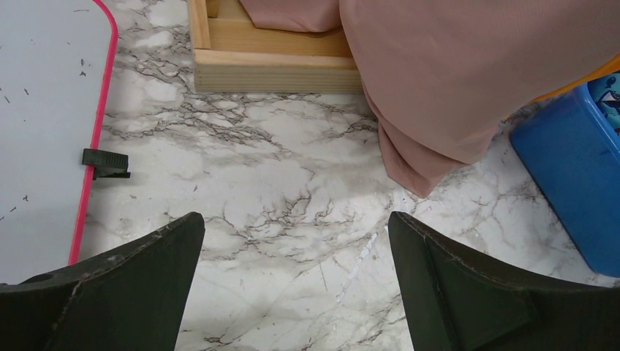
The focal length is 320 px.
Looking at the image, how far left or right of the fingertips is the small black clip at (110, 162)? left 6.1 inches
Determine if the end effector, advanced 1.5 inches along its pointing direction, would still be short of the small black clip at (110, 162). yes
